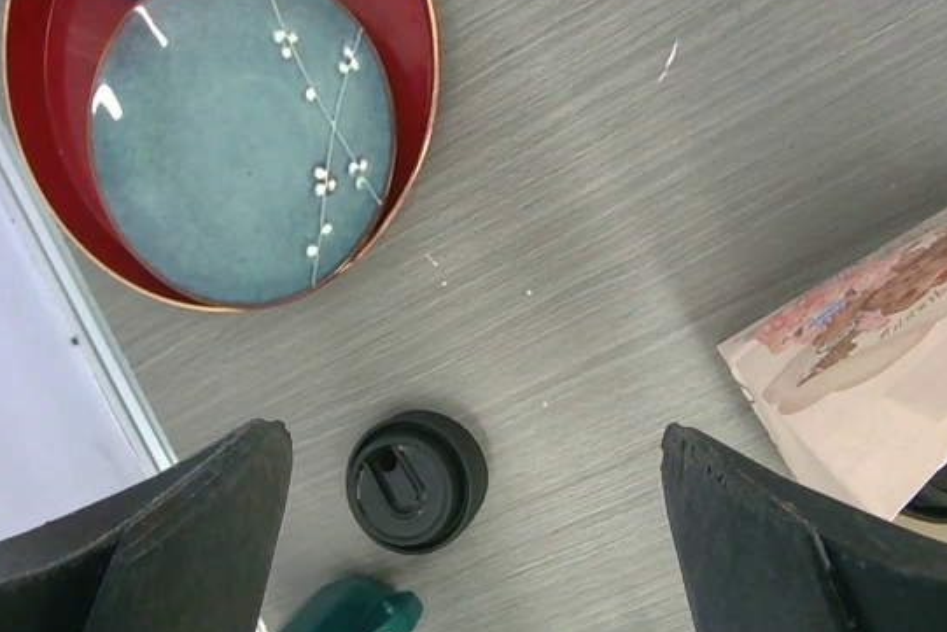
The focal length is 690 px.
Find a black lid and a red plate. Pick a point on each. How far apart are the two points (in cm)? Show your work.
Black lid: at (415, 480), depth ≈ 43.0 cm
Red plate: at (62, 20), depth ≈ 46.6 cm
Gap across the image ≈ 39.4 cm
Depth gap = 46.6 − 43.0 = 3.6 cm
Straight-line distance = √(gap across the image² + depth gap²) = √(39.4² + 3.6²) = 39.6 cm
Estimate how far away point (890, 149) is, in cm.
38.7
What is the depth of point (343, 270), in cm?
46.1
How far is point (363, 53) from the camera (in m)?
0.405
